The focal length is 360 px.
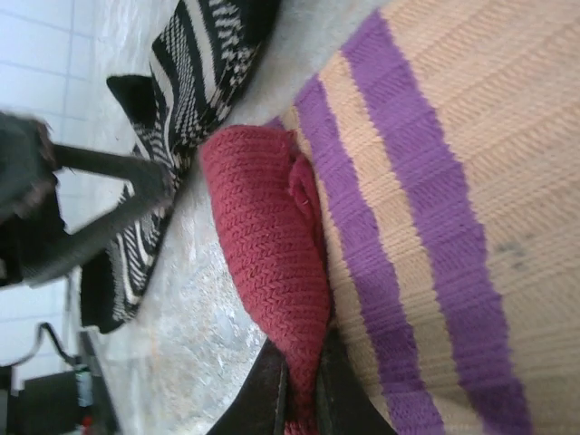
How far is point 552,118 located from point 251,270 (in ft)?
0.223

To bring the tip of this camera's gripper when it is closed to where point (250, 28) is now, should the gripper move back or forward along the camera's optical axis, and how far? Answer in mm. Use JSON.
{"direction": "forward", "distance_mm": 28}

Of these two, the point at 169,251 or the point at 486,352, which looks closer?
the point at 486,352

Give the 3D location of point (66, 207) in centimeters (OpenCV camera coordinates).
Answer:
(-39.0, -1.9, 60.4)

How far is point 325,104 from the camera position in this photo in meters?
0.100

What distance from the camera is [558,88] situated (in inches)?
2.42

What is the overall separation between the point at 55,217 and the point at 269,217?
12.0 centimetres

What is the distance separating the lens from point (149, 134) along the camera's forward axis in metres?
0.218

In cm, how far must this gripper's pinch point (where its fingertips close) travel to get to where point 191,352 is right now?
11.3

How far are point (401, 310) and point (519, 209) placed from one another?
3.3cm

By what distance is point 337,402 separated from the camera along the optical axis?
0.192 ft

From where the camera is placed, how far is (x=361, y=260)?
0.293 ft

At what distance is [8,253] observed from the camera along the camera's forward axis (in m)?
0.146

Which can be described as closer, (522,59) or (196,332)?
(522,59)

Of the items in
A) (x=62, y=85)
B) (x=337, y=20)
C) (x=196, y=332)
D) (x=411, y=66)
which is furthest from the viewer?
(x=62, y=85)

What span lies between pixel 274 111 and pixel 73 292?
620 millimetres

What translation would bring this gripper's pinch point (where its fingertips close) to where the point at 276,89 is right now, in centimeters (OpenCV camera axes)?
(-0.8, -8.2, 3.6)

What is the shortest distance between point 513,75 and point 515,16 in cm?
1.1

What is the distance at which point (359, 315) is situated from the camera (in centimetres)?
9.0

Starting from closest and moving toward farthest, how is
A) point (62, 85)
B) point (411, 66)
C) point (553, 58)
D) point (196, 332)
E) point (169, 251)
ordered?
point (553, 58) < point (411, 66) < point (196, 332) < point (169, 251) < point (62, 85)

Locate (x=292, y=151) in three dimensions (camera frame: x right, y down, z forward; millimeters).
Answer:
(0, -19, 100)

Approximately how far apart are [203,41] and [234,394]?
0.522 feet

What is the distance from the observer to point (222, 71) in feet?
0.464

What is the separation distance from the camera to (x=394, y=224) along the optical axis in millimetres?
83

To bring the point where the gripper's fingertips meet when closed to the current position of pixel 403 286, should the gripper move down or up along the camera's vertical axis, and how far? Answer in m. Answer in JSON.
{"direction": "up", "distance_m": 0.019}

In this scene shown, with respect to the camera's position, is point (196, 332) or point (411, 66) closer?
point (411, 66)

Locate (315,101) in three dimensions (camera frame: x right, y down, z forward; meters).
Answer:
(0.007, -0.034, 0.103)
